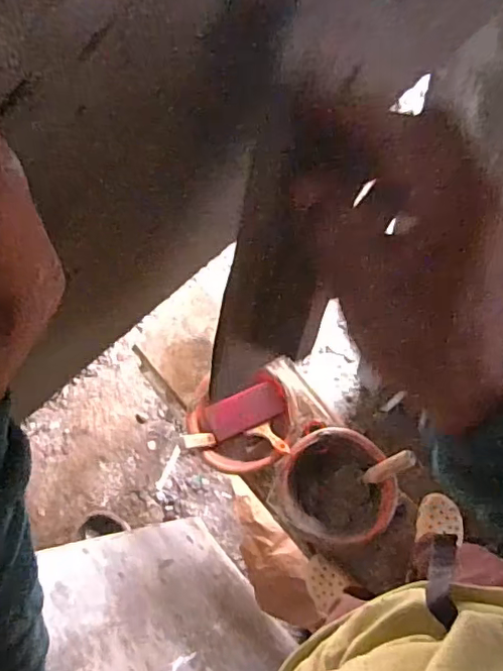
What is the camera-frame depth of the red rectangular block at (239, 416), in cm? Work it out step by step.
Opposite edges: (202, 431), (283, 394)
True span parallel to the image plane ≈ 19.4 cm
Span in pixels = √((283 - 202)² + (431 - 394)²) = 89 px
Focal length ≈ 570 px
Distance = focal length · true span / span in pixels = 570 · 19.4 / 89 = 124.2 cm
